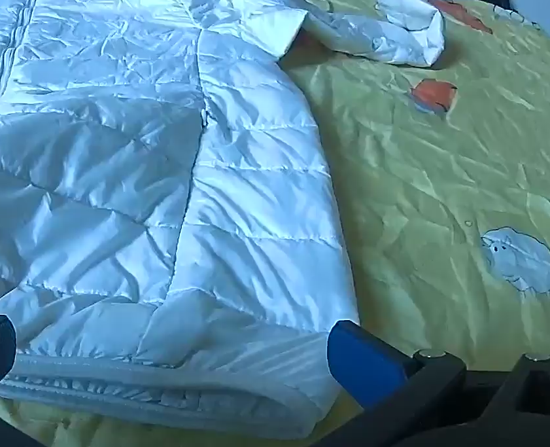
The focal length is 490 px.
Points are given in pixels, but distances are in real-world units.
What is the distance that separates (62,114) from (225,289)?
14.3cm

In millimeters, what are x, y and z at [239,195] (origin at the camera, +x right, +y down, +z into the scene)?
(-21, -17, 293)

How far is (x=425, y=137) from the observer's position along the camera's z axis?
41.3 cm

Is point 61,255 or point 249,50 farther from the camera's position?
point 249,50

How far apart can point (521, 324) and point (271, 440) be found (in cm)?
17.6

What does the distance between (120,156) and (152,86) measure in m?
0.120

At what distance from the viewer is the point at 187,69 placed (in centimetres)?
40.2

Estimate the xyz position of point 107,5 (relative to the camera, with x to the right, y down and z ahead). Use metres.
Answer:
(-0.189, -0.259, 0.510)

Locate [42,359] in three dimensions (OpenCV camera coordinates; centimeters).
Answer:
(-9.6, 5.9, 18.4)

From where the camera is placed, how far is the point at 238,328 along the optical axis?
220mm

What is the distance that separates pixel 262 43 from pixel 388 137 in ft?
0.521

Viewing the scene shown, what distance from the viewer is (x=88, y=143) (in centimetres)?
26.5

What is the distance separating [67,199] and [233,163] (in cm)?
11.5

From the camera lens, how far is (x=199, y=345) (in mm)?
203

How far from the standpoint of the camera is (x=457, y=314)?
270mm

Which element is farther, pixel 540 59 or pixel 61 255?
pixel 540 59

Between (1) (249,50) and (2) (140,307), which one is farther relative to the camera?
(1) (249,50)

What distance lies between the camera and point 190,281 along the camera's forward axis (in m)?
0.234

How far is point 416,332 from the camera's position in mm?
255

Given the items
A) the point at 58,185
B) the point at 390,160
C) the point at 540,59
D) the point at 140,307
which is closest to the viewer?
the point at 140,307

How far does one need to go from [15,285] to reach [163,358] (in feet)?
0.290

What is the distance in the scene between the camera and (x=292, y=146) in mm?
332

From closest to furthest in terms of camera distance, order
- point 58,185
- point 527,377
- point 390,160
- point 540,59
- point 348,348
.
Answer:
point 527,377
point 348,348
point 58,185
point 390,160
point 540,59
